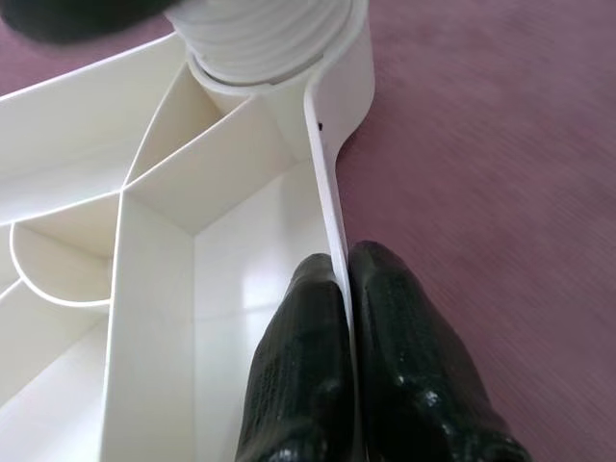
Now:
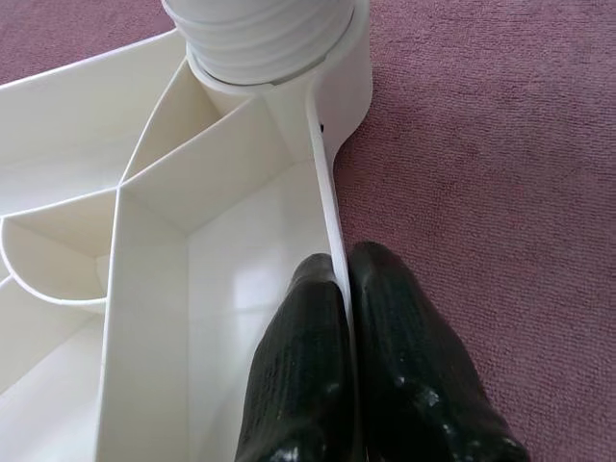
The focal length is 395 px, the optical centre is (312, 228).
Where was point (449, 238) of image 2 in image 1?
[424, 144]
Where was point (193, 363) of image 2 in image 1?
[209, 294]
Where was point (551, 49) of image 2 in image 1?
out of view
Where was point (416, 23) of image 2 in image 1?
out of view
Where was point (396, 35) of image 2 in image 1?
out of view
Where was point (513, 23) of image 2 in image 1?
out of view
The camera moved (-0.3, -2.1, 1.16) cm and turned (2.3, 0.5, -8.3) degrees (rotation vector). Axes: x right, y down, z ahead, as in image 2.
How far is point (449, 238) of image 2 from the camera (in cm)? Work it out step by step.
Same point in image 1: (424, 144)
Lens distortion: small
With the camera's turn undone = (424, 144) rotated by (-2.3, -0.5, 8.3) degrees = (429, 177)
Shift in y = 177 − 238 = -61 px
Pixels from centre = 177 − 228 = -51 px
Depth = (focal length × move down − pixels from centre × move ahead) ÷ shift = (395 × (-2.1) − (-51) × 1.16) ÷ (-61) = (-829.5 − (-59.16)) ÷ (-61) = -770.34 ÷ (-61) = 12.6 cm
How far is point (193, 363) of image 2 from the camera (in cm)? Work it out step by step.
Same point in image 1: (209, 294)
Lens distortion: small
With the camera's turn undone = (209, 294) rotated by (-2.3, -0.5, 8.3) degrees = (195, 295)
Shift in y = 295 − 363 = -68 px
Pixels from centre = 295 − 228 = 67 px
Depth = (focal length × move down − pixels from centre × move ahead) ÷ shift = (395 × (-2.1) − 67 × 1.16) ÷ (-68) = (-829.5 − 77.72) ÷ (-68) = -907.22 ÷ (-68) = 13.3 cm
